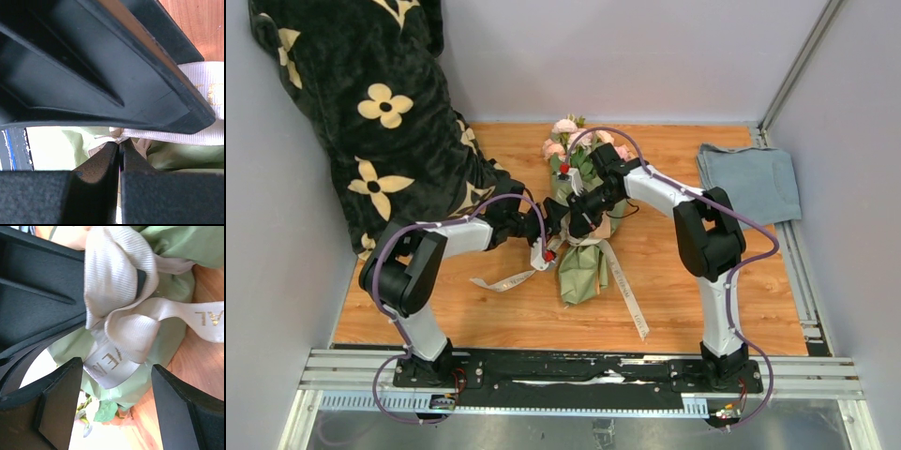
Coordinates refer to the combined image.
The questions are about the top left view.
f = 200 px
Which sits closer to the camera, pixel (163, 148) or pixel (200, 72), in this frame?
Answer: Pretty sure it's pixel (200, 72).
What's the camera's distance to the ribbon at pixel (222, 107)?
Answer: Depth: 8.1cm.
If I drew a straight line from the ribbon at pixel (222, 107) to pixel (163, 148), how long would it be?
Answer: Roughly 10.0cm in a straight line.
